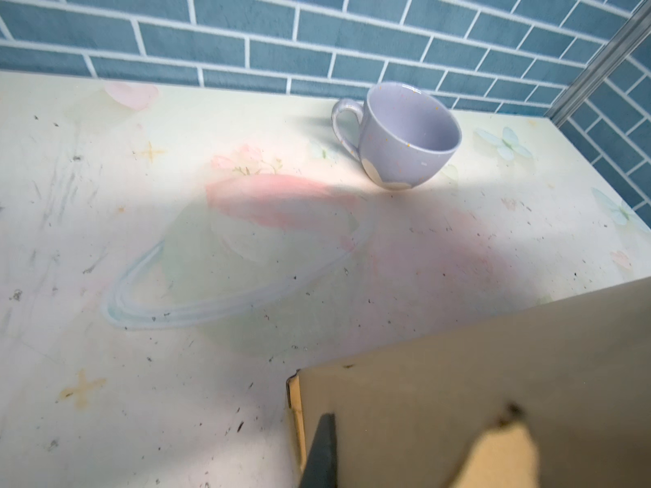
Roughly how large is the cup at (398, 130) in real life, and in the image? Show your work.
Actual size ≈ 11.8 cm
Edge pixels: (367, 93), (434, 174)
Size in pixels = sqrt((434 - 367)^2 + (174 - 93)^2) = 105 px
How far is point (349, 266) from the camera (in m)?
0.281
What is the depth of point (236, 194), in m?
0.289
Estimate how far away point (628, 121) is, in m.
0.571
